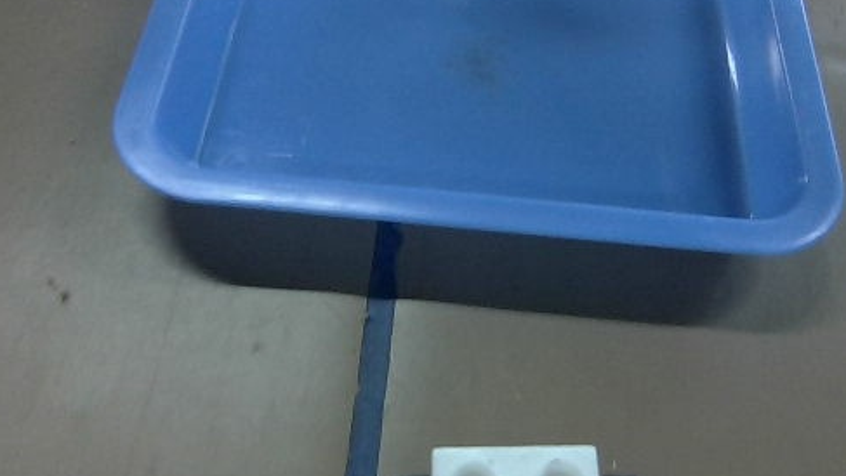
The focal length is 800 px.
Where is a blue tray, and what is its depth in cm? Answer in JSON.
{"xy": [614, 82], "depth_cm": 35.4}
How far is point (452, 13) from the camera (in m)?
0.369
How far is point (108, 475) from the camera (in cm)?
25.2
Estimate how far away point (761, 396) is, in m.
0.283
